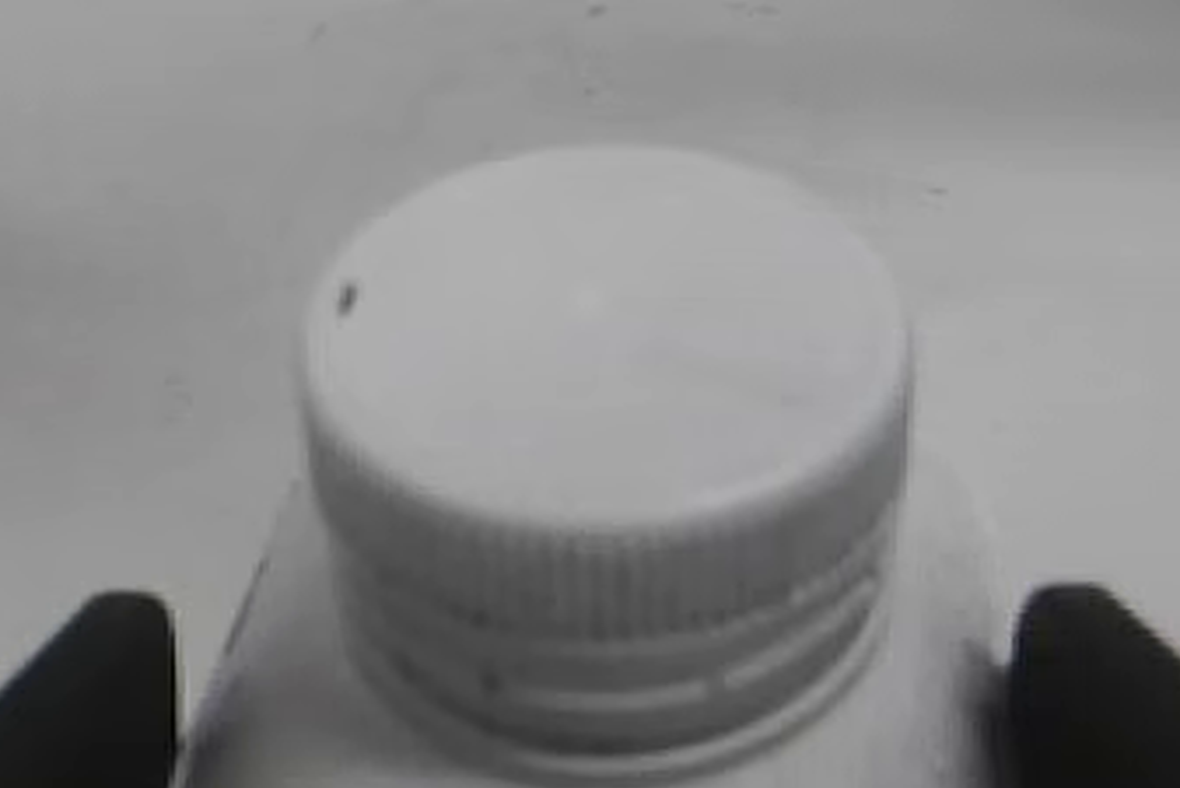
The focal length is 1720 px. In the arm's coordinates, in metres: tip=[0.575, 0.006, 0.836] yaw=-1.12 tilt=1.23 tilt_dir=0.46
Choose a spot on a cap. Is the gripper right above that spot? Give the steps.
Cap: pixel (611, 390)
Where the gripper would land: (596, 724)
Gap right in the image ≈ 0.002 m
Gap up in the image ≈ -0.002 m
Image right, in the arm's axes = (cos(yaw), sin(yaw)) = (cos(-1.12), sin(-1.12)) = (0.436, -0.900)
Image up, in the arm's axes = (-sin(yaw), cos(yaw)) = (0.900, 0.436)
Move = gap right · image right + gap up · image up = 0.002 · (0.436, -0.900) + (-0.002) · (0.900, 0.436) = (-0.001, -0.003) m
Goal = tip + move = (0.575, 0.006) + (-0.001, -0.003) = (0.574, 0.003) m
Length of the move = √((-0.001)² + (-0.003)²) = 0.003 m
Lined up (within 0.02 m)? 0.003 < 0.02, so yes
